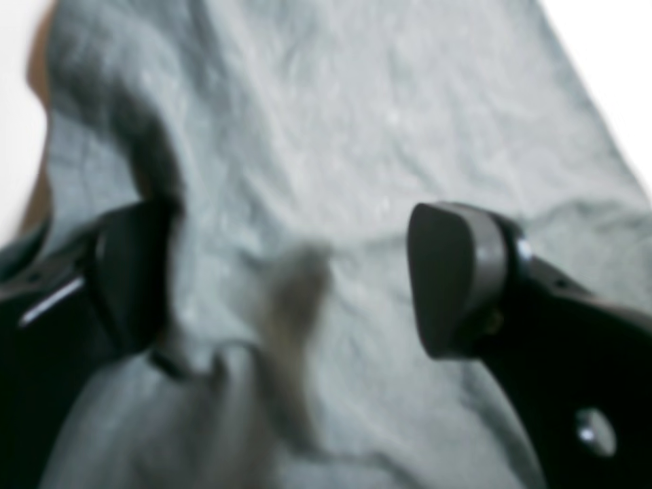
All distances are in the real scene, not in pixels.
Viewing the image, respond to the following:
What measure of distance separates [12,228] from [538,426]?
4.91 inches

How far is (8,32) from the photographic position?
0.290 ft

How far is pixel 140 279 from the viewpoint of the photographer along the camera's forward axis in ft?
0.267

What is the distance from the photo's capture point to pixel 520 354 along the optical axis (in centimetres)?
7.3

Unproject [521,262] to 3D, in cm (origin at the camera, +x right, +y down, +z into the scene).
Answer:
(3.6, 0.3, 7.1)

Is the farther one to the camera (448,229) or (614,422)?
(448,229)

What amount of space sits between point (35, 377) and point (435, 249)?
3.18 inches

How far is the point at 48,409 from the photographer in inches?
2.36

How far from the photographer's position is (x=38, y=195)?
0.090 m

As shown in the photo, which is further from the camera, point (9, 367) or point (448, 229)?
point (448, 229)

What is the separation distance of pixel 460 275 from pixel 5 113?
0.116 meters

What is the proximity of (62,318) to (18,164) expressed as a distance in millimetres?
55

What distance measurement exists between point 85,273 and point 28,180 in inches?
1.82

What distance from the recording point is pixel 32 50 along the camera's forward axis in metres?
0.092

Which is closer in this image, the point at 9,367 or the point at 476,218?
the point at 9,367

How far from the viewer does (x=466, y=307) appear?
7.4cm

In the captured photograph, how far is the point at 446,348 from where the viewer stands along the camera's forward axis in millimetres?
79

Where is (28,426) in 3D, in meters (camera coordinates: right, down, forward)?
(-0.050, 0.030, 0.057)

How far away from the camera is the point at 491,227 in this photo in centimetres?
7.4

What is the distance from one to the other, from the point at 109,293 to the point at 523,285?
0.261 ft

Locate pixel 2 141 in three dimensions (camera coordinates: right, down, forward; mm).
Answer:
(-83, -26, 87)
